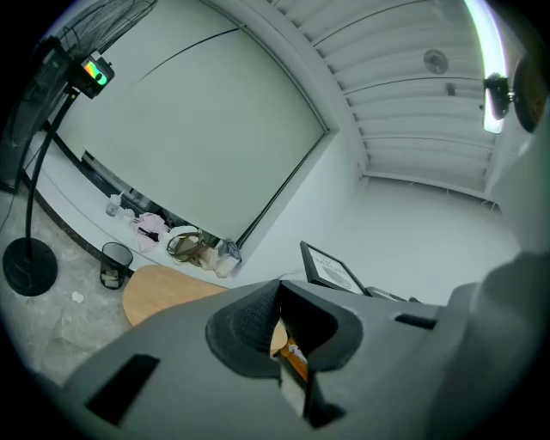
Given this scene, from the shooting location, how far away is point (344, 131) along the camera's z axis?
1428 mm

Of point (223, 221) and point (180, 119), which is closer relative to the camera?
point (180, 119)

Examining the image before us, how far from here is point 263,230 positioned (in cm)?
128.0

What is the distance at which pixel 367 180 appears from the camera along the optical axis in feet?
6.252

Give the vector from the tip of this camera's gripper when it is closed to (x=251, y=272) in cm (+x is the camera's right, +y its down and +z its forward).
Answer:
(-26.3, 51.1, 113.9)

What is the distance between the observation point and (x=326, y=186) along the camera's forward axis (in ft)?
5.000

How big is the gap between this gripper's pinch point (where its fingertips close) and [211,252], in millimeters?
1030

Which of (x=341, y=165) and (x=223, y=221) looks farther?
(x=341, y=165)

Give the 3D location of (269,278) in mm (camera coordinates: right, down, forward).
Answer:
(-81, 710, 1414)

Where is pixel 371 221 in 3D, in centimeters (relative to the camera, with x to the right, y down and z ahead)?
(132.2, 5.1, 156.5)

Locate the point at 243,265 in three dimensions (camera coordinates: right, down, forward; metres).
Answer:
(-0.317, 0.461, 1.192)

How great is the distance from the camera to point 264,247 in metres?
1.252

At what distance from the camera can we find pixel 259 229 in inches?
52.78

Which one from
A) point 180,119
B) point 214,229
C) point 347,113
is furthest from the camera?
point 347,113

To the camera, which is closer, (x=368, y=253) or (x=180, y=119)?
(x=180, y=119)

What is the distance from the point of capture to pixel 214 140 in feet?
3.145

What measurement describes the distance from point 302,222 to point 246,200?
0.659 m

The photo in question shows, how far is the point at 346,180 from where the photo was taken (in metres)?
1.767

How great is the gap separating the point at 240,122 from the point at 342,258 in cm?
194.9

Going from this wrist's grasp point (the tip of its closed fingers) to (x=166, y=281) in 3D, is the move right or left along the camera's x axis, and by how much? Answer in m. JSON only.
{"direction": "left", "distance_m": 0.590}

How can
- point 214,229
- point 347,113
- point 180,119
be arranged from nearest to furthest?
point 180,119 < point 214,229 < point 347,113

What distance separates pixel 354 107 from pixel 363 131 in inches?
15.00

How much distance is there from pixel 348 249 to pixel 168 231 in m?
2.024

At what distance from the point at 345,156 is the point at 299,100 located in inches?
37.43

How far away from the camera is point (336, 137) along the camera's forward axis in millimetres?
1405

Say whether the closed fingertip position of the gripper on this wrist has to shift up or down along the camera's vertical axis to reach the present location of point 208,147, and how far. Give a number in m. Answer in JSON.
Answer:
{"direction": "up", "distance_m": 0.654}

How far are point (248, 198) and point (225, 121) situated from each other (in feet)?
2.524
